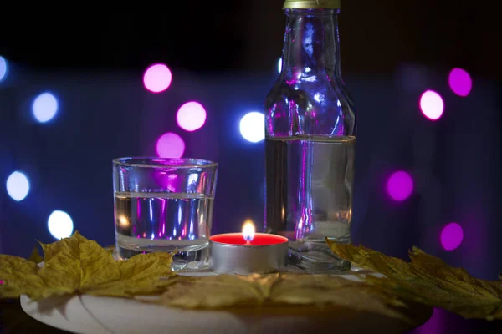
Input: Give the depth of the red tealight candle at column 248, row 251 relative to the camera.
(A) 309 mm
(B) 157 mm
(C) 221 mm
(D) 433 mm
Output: D
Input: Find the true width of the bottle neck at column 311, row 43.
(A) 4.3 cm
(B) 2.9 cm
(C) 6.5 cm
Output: B
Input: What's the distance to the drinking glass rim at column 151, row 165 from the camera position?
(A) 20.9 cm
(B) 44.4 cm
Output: B
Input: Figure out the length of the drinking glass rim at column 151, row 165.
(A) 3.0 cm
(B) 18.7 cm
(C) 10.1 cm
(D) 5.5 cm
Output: D
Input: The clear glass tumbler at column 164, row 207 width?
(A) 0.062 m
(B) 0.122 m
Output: A
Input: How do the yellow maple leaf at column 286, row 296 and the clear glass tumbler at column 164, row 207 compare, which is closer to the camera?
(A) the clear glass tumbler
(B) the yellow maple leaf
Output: B
